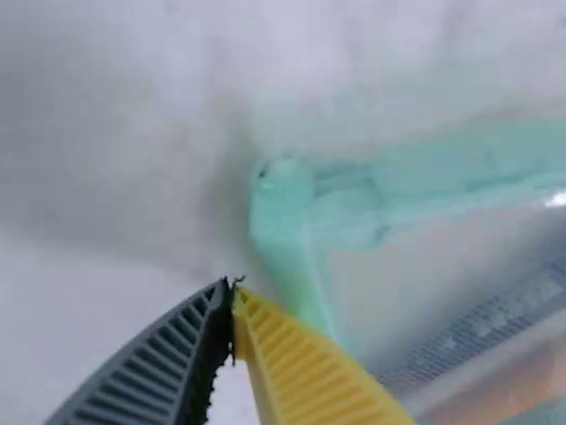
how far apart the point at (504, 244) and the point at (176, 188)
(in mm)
110 mm

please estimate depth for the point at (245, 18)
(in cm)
11.9 cm

